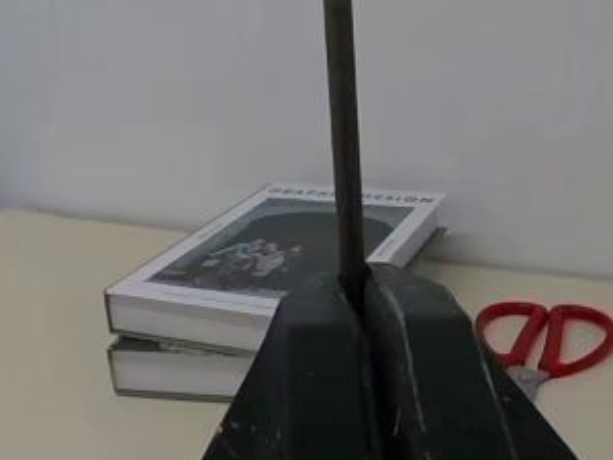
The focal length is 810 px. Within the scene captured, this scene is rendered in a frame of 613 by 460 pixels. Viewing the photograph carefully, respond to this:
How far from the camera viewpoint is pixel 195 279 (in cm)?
53.5

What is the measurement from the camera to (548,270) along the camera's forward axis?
25.41 inches

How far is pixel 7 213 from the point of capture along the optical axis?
892mm

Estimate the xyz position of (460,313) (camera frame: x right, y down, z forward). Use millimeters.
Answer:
(15, 8, 77)

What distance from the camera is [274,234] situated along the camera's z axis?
607mm

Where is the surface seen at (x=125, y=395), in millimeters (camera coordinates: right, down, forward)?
(-116, 106, 513)

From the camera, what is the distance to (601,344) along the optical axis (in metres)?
0.536

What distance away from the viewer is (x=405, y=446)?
65 mm

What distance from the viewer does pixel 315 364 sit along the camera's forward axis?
0.238ft

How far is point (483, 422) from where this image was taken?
0.216ft

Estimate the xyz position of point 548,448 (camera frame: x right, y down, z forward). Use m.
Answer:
(0.020, 0.018, 0.067)

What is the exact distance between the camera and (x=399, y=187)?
0.672 meters
